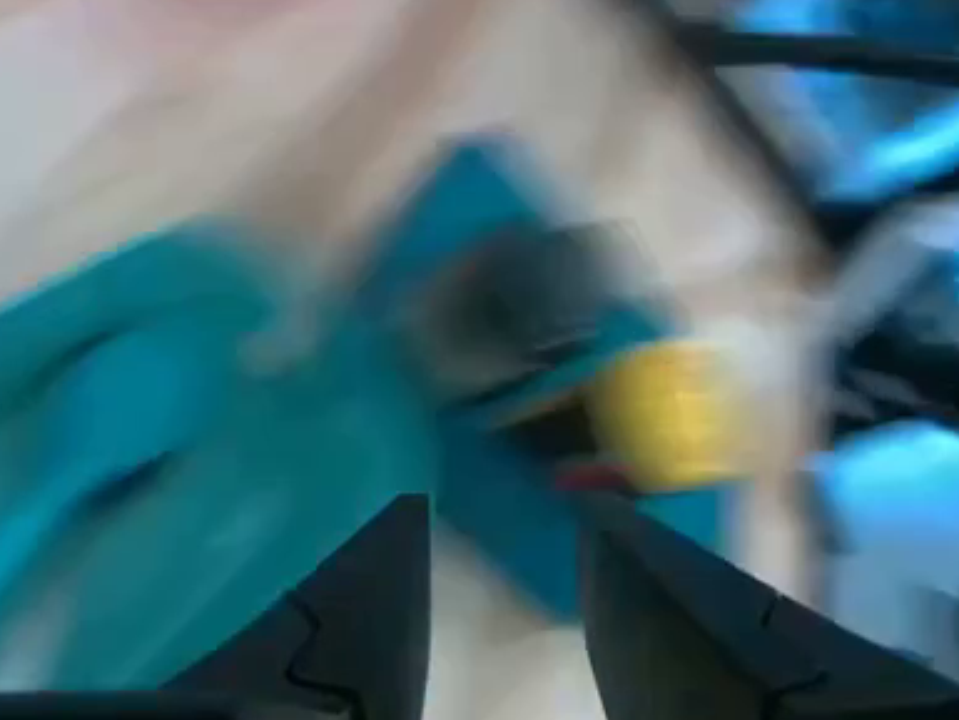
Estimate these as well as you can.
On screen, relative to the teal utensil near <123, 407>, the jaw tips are lower.
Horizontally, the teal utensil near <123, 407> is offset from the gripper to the left.
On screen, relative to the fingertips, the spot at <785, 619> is lower.
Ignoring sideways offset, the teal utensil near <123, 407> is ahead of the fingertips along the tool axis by 11.7 cm.
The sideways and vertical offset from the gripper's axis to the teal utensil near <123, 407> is 10.1 cm to the left and 2.8 cm down.
